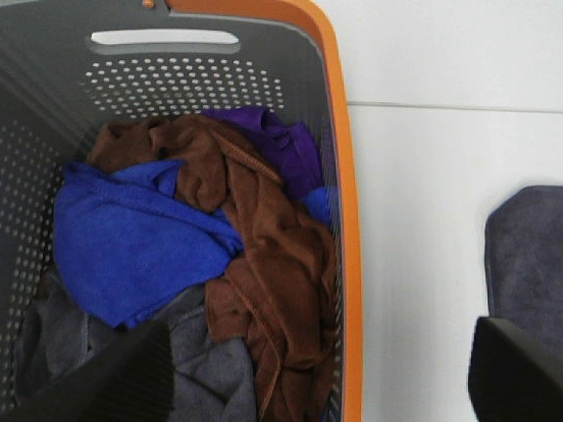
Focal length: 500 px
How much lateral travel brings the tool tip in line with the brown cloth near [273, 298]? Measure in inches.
1.2 in left
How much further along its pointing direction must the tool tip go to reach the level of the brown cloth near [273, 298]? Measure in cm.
Approximately 22.6 cm
